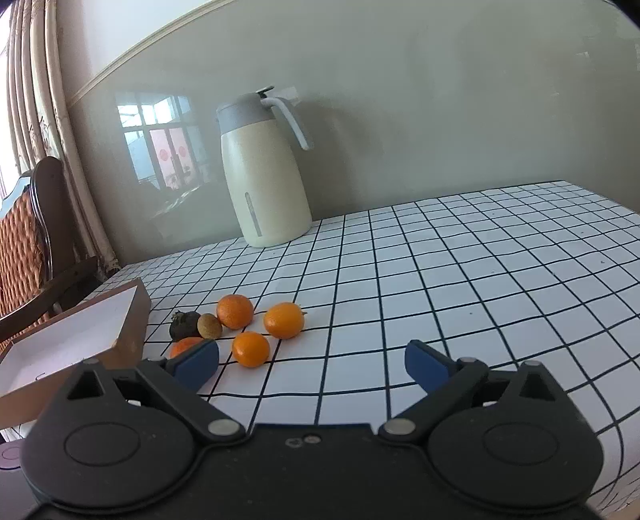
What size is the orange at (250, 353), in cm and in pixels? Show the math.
Actual span ≈ 3.1 cm
Opposite edges: (250, 331), (250, 367)
Apparent span = 367 − 331 = 36 px
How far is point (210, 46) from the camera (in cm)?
48.6
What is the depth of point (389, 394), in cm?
18.2
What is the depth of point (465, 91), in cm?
46.1
